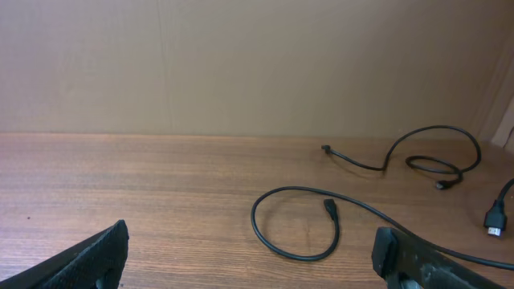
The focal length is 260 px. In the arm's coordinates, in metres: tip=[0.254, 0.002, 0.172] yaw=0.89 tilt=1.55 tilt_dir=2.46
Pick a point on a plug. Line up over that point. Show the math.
Plug: at (495, 221)
Spot straight below the gripper: below the image
Error right in the image: about 0.330 m
Error up in the image: about 0.206 m
Image right, in the arm's axes = (cos(yaw), sin(yaw)) = (cos(0.89), sin(0.89)) = (0.629, 0.777)
Image up, in the arm's axes = (-sin(yaw), cos(yaw)) = (-0.777, 0.629)
Move = error right * image right + error up * image up = 0.330 * (0.629, 0.777) + 0.206 * (-0.777, 0.629) = (0.048, 0.386) m
Goal = tip + move = (0.254, 0.002) + (0.048, 0.386) = (0.302, 0.388) m
Distance to move = sqrt(0.048^2 + 0.386^2) = 0.389 m
Lined up to begin with (within 0.02 m)? 0.389 >= 0.02, so no
